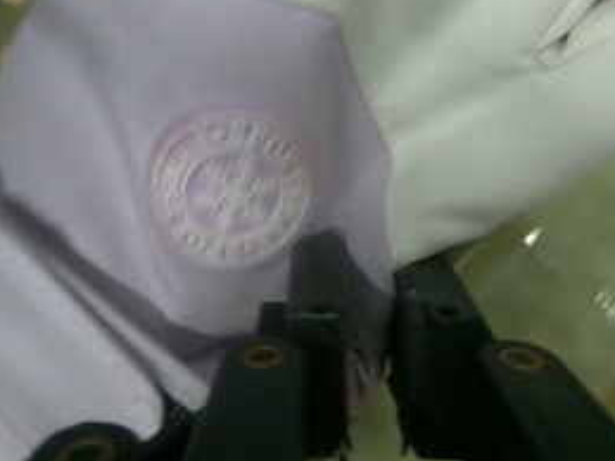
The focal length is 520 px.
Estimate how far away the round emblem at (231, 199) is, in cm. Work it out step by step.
Actual size ≈ 2.4 cm
Edge pixels: (231, 110), (231, 264)
Size in the image = 264 − 110 = 154 px
Distance from the camera = focal length × actual size ÷ size in the image = 520 × 2.4 ÷ 154 = 8.1 cm
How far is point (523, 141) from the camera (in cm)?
8.6
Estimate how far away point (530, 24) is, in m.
0.080
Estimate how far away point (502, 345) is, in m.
0.075
